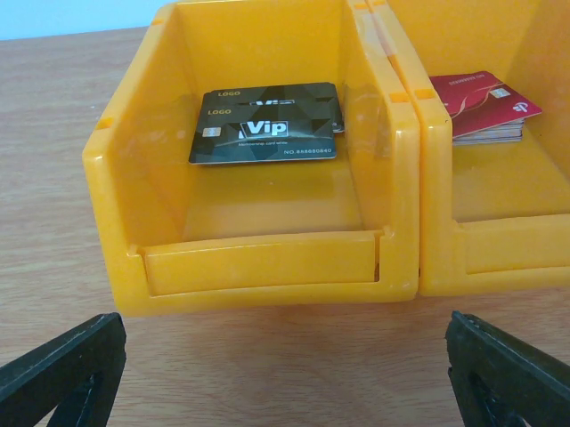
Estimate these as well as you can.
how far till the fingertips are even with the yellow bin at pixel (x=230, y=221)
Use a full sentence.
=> Looking down the gripper's axis, the fingertips are behind the yellow bin at pixel (x=230, y=221) by 10.5 cm.
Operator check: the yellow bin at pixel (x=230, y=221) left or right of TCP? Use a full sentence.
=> In the photo, the yellow bin at pixel (x=230, y=221) is found to the left of the gripper.
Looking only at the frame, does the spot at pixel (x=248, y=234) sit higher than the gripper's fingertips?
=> Yes.
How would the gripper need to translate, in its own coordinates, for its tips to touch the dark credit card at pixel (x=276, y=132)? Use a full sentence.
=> Expressed in the hand's own frame, the displacement to the dark credit card at pixel (x=276, y=132) is 0.6 cm to the left, 2.1 cm up and 14.3 cm forward.
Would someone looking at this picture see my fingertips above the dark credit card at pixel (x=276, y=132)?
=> No.
